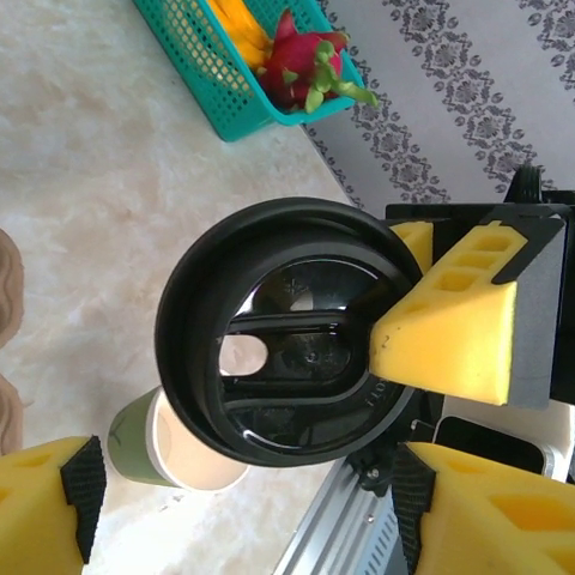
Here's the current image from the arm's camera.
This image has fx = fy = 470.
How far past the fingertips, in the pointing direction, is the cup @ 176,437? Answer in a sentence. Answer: The remaining forward travel before the fingers are even with the cup @ 176,437 is 171 mm.
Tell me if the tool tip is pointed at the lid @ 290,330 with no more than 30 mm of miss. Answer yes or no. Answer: Yes.
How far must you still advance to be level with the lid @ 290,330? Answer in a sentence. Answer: Along the gripper's pointing direction, the lid @ 290,330 lies ahead of the fingertips by 48 mm.
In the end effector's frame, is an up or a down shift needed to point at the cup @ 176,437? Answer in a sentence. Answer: To aim directly at the cup @ 176,437, the end effector must shift, in its own frame, down.
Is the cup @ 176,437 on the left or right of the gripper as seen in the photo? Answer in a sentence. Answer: Measured against the claw, the cup @ 176,437 lies left.
